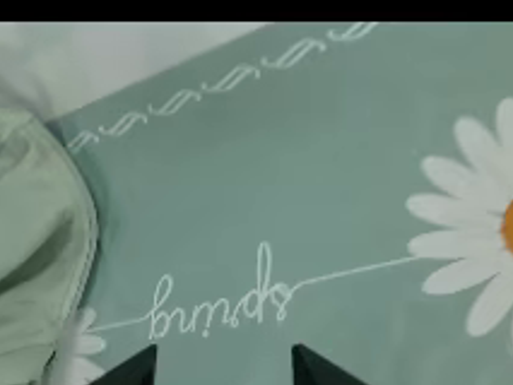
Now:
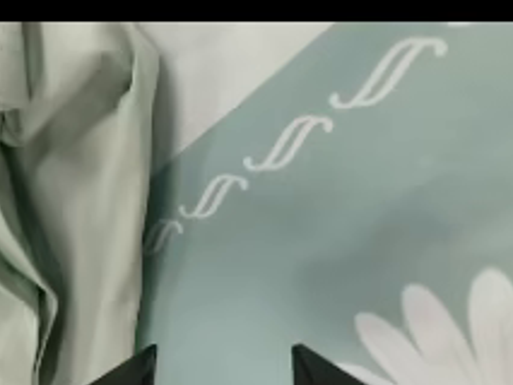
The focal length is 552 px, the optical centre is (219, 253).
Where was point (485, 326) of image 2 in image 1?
out of view
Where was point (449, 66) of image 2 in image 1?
out of view
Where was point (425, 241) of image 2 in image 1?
out of view
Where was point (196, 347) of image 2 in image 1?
[284, 149]
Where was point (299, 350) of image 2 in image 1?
on the gripper
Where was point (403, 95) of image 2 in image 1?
out of view
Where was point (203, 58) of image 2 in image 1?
out of view
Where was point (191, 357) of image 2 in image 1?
[275, 158]
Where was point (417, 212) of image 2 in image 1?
out of view
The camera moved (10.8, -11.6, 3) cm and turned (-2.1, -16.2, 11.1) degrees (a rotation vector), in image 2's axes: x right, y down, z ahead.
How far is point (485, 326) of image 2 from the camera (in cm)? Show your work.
In image 1: out of view, so can't triangulate
Depth by eye ≈ 15.7 cm
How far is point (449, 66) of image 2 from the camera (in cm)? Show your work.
In image 1: out of view, so can't triangulate
Depth by eye ≈ 14.5 cm
